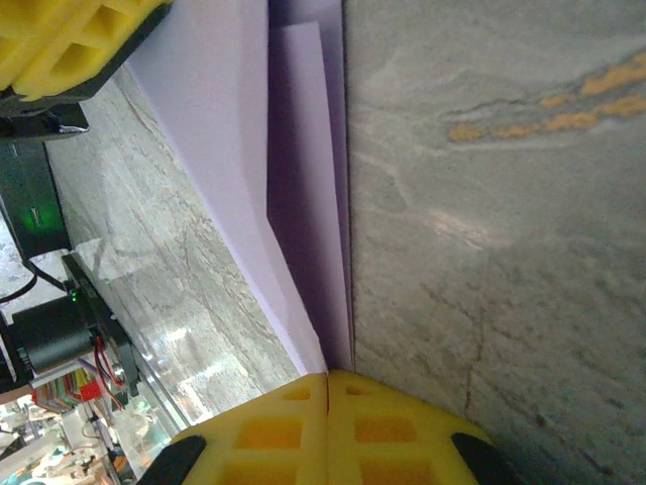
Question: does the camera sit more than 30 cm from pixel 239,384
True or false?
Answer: False.

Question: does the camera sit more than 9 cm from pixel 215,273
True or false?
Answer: True.

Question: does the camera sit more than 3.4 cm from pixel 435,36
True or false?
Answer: True.

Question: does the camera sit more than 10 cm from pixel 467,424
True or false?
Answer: False.

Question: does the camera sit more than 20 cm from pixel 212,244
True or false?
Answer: False.

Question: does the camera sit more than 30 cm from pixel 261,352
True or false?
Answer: False.

